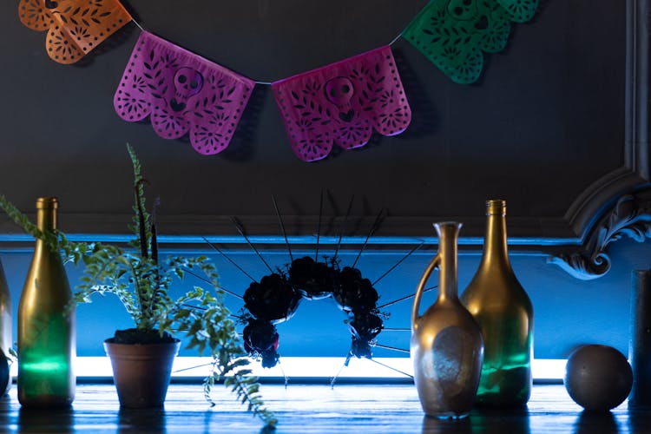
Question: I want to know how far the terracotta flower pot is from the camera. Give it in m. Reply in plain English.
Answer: From where the picture was taken, the terracotta flower pot is about 1.60 metres away.

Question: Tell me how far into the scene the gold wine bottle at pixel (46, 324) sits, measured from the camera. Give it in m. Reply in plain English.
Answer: The gold wine bottle at pixel (46, 324) has a depth from the camera of 1.62 metres.

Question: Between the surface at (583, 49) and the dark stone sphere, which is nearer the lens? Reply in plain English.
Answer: From the camera's viewpoint, the closer of the dark stone sphere and the surface at (583, 49) is the dark stone sphere.

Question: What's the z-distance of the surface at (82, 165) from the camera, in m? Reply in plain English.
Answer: The z-distance from the camera to the surface at (82, 165) is 1.86 metres.

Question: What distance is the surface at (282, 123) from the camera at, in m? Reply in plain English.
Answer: The camera sees the surface at (282, 123) at a depth of 1.85 metres.

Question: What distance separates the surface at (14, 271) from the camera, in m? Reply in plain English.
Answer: The surface at (14, 271) lies at roughly 1.87 metres from the camera.

